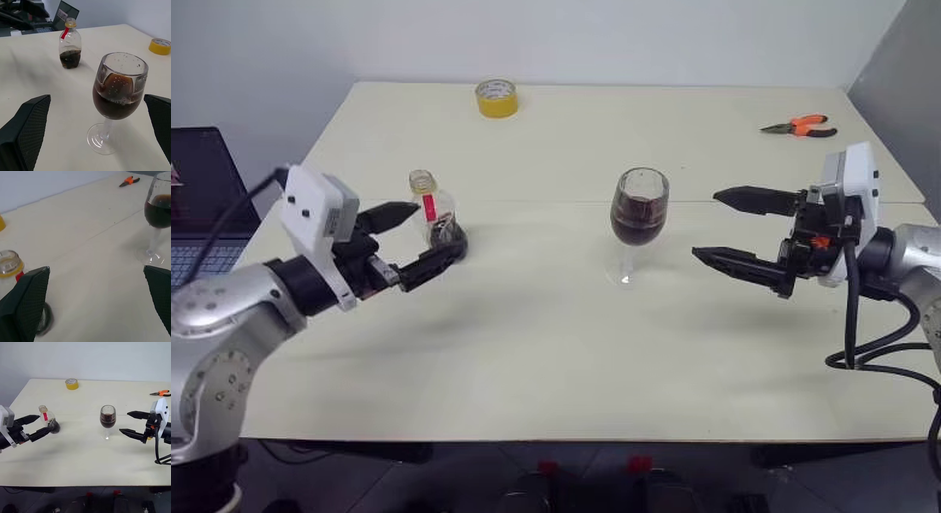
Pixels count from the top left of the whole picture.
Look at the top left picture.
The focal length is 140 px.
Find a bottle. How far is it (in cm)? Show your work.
Pixel: (70, 44)
Endpoints: (70, 17), (70, 68)
Size in the image = 68 − 17 = 51 px
True size ≈ 15.5 cm
Depth = focal length × true size / size in the image = 140 × 15.5 / 51 = 42.5 cm
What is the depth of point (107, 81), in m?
0.178
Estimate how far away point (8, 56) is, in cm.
53.2
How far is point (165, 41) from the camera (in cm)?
64.6
